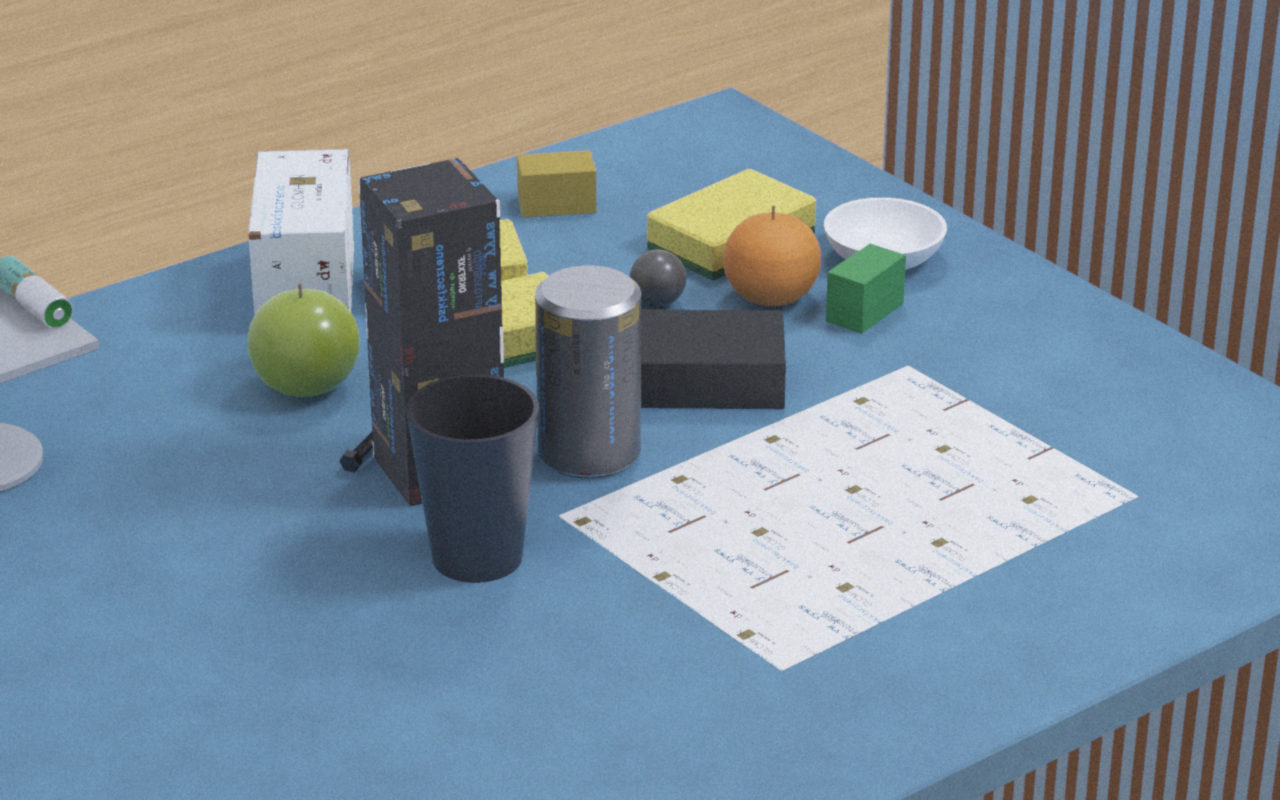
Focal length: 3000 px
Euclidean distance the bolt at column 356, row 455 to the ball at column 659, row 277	0.28 metres
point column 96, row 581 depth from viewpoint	1.80 metres
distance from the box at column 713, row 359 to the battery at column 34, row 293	0.44 metres
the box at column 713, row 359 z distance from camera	1.96 metres
